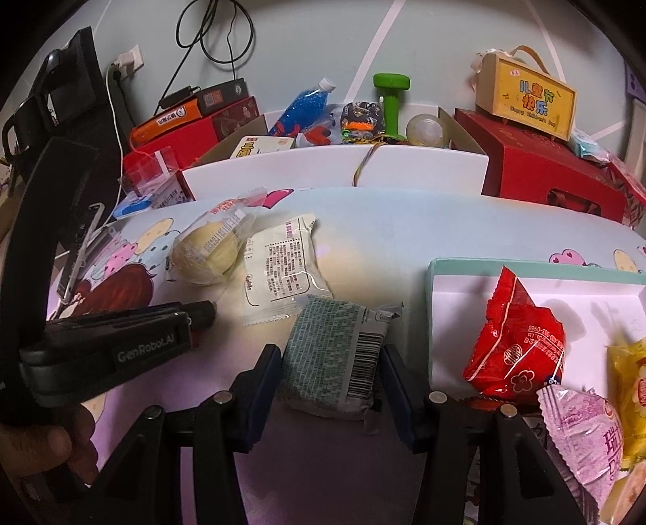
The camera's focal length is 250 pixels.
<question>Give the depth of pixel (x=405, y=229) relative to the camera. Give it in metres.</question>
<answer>0.20</answer>
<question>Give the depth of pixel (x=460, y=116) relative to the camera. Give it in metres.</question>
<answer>0.35</answer>
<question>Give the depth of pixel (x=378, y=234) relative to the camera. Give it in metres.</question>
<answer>0.20</answer>
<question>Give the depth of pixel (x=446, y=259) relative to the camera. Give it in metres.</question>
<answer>0.14</answer>
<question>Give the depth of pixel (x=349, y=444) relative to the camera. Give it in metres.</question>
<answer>0.11</answer>
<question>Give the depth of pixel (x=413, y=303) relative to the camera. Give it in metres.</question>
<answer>0.16</answer>
